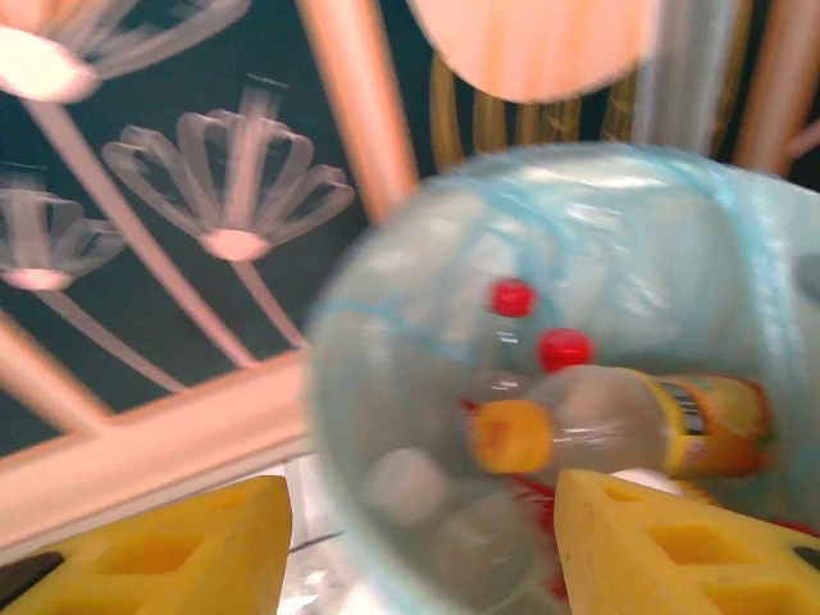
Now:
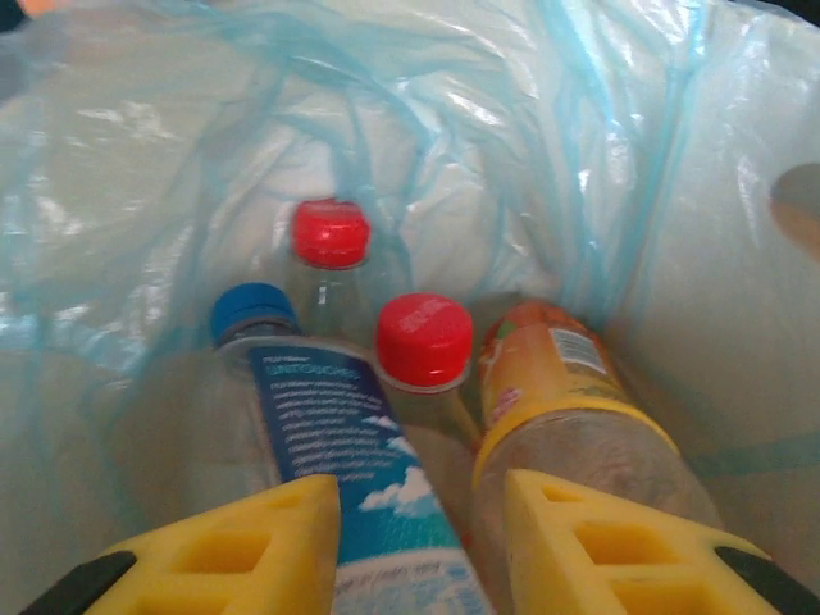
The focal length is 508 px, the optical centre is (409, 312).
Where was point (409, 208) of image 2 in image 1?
[558, 282]
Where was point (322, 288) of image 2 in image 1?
[502, 330]
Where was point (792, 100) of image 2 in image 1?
[778, 219]
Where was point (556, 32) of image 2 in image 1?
[641, 187]
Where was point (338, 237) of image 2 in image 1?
[512, 298]
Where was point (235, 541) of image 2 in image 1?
on the gripper
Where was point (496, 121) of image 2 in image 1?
[612, 233]
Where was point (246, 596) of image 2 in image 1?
on the gripper
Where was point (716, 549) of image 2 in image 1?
on the gripper
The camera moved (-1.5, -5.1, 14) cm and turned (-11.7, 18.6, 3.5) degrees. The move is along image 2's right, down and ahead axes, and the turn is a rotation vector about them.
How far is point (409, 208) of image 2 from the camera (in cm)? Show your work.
In image 1: (558, 282)
Lens distortion: small
Without the rotation = (558, 282) rotated by (11.7, -18.6, -3.5) degrees = (385, 174)
Disparity in y = 174 - 208 = -34 px
Pixels from centre = 174 - 312 = -138 px
Depth = (focal length × move down - pixels from centre × move ahead) / disparity = (508 × (-5.1) - (-138) × 14) / (-34) = (-2590.8 - (-1932)) / (-34) = -658.8 / (-34) = 19.4 cm
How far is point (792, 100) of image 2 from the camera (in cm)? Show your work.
In image 1: (778, 219)
Lens distortion: small
Without the rotation = (778, 219) rotated by (11.7, -18.6, -3.5) degrees = (573, 114)
Disparity in x = 573 - 792 = -219 px
Pixels from centre = 573 - 409 = 164 px
Depth = (focal length × move right - pixels from centre × move ahead) / disparity = (508 × (-1.5) - 164 × 14) / (-219) = (-762 - 2296) / (-219) = -3058 / (-219) = 14.0 cm
